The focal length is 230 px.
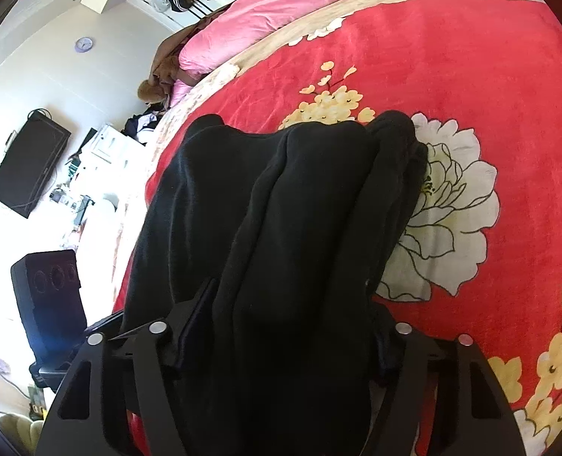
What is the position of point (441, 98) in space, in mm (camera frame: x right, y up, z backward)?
(105, 84, -106)

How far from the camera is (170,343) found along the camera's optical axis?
2.75 inches

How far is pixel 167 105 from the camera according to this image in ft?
3.000

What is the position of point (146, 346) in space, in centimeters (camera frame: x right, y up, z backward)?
(-4.7, -4.2, -6.3)

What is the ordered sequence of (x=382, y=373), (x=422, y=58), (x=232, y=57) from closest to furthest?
(x=382, y=373)
(x=422, y=58)
(x=232, y=57)

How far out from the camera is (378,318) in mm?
79

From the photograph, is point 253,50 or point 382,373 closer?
point 382,373

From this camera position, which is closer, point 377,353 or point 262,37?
point 377,353

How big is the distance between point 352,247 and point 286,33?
55.7 cm

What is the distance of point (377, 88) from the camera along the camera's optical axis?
0.145 metres

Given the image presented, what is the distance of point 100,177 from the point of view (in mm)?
1215

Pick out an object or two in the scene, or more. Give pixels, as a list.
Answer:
- dark speaker [49,297]

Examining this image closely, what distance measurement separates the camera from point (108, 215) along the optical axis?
1.230 metres

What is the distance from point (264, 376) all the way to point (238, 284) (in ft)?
0.127

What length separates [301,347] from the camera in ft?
0.252

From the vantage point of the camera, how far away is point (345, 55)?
0.184 metres

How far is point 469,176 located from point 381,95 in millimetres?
94

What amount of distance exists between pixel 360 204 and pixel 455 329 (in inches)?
2.74
